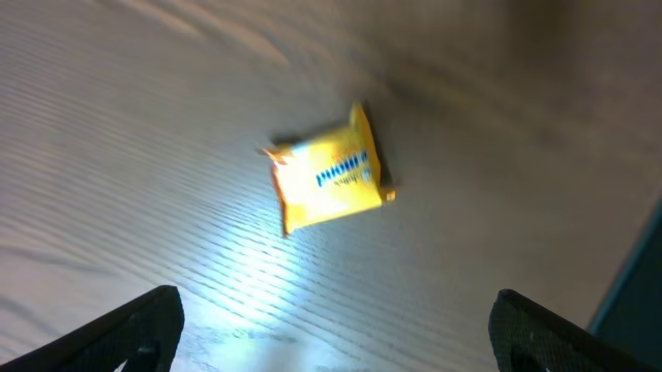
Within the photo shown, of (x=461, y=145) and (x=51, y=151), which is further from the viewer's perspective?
(x=51, y=151)

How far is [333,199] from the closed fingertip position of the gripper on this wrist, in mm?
107

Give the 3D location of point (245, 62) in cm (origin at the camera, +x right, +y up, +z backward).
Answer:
(-5.8, 8.1, -21.9)

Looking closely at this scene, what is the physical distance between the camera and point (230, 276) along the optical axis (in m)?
0.239

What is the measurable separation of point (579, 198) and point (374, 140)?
13.5 centimetres

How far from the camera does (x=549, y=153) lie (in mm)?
210

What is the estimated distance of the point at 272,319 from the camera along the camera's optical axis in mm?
241

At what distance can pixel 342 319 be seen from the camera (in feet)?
0.775

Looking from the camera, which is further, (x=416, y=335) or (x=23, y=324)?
(x=23, y=324)

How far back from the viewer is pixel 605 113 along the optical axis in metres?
0.204

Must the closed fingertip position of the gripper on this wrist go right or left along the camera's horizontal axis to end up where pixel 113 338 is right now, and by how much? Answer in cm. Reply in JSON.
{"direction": "left", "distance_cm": 4.4}

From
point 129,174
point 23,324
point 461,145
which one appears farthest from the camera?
point 23,324

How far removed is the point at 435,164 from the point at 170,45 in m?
0.192

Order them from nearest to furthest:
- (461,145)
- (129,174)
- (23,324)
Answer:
(461,145), (129,174), (23,324)

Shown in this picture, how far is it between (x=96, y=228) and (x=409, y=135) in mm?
232

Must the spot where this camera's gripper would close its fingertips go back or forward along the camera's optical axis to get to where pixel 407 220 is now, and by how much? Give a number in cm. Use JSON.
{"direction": "forward", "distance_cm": 12.8}

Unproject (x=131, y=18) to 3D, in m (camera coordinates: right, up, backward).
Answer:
(-0.135, 0.112, -0.222)

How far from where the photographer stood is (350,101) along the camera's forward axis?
216 mm

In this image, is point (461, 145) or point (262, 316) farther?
point (262, 316)

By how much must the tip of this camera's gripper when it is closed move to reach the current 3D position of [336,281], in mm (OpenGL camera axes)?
(3, -32, -138)

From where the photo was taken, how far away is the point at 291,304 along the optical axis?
0.781 feet

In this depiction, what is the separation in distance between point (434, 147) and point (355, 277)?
102 millimetres

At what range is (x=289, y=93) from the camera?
0.219 meters

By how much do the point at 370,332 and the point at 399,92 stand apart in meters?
0.165

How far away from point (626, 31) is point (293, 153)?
0.687 ft

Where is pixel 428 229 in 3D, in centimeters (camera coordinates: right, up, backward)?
(6.3, -2.9, -22.3)

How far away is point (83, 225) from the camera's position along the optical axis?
0.244 m
